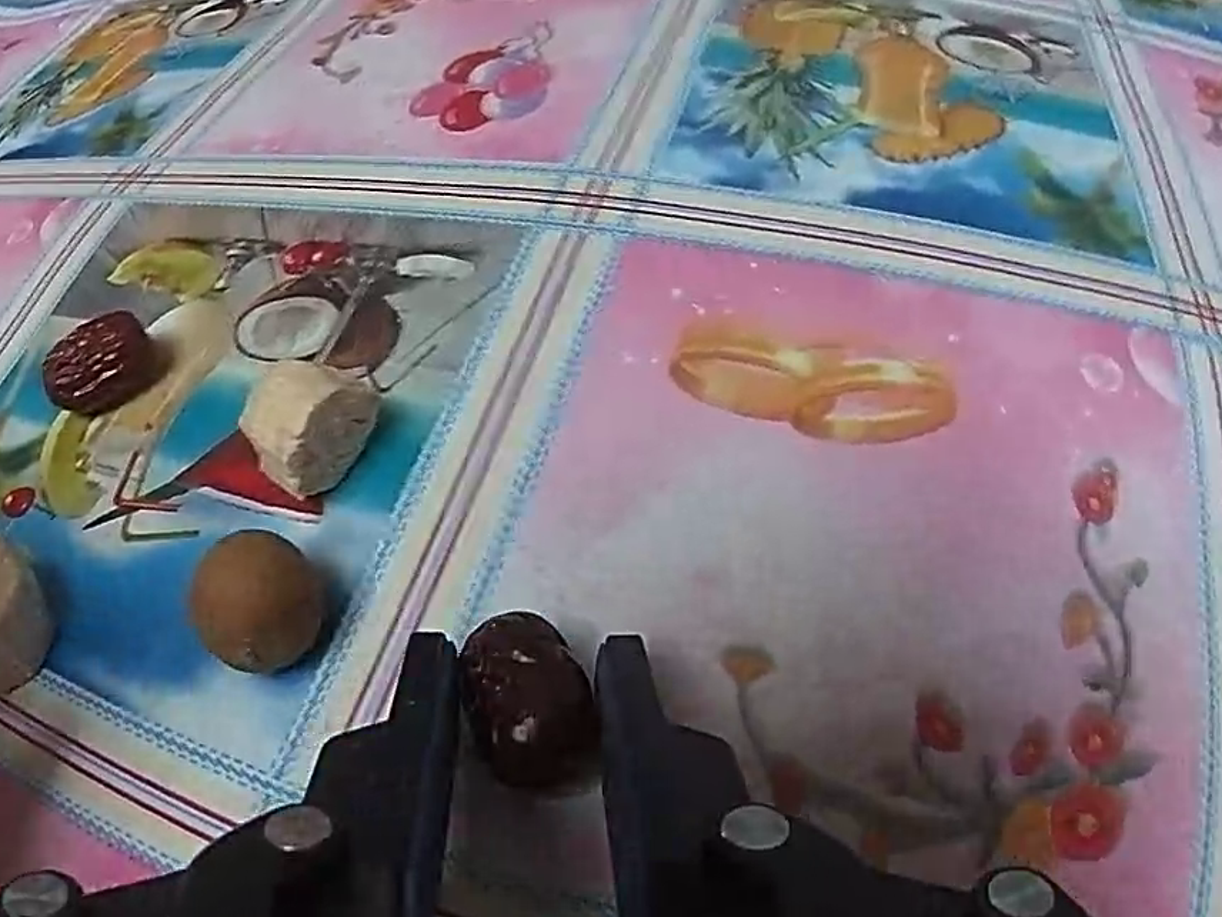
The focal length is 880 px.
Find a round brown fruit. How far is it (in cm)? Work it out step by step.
Pixel: (259, 603)
Edges: (198, 562), (324, 649)
Apparent span = sqrt((324 - 198)^2 + (649 - 562)^2) = 153 px
Physical span ≈ 2.4 cm
Depth = focal length * physical span / apparent span = 880 * 2.4 / 153 = 13.8 cm
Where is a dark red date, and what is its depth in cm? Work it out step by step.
Pixel: (530, 717)
Edges: (506, 613), (551, 792)
Apparent span = sqrt((551 - 506)^2 + (792 - 613)^2) = 185 px
Physical span ≈ 2.6 cm
Depth = focal length * physical span / apparent span = 880 * 2.6 / 185 = 12.4 cm
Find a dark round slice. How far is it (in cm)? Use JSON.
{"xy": [97, 360], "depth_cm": 17.9}
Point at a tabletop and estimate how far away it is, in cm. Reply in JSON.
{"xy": [894, 496], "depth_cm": 14.2}
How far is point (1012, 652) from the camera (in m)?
0.121
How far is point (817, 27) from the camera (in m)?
0.240
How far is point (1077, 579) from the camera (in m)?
0.126
